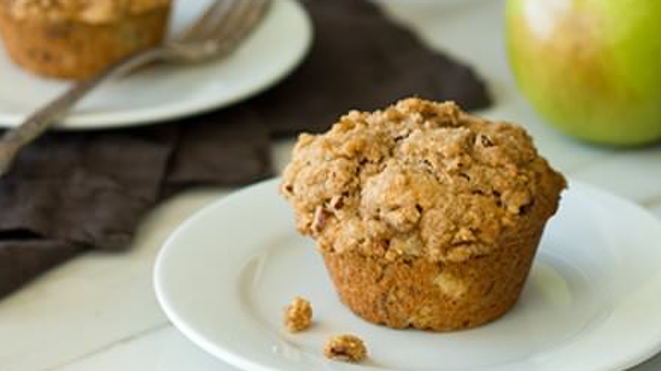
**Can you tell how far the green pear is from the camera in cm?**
approx. 86.1 centimetres

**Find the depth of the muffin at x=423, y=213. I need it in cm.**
approx. 73.4 centimetres

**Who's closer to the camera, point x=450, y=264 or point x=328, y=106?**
point x=450, y=264

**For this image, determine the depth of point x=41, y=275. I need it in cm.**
approx. 80.2 centimetres

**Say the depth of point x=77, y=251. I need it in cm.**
approx. 81.2 centimetres

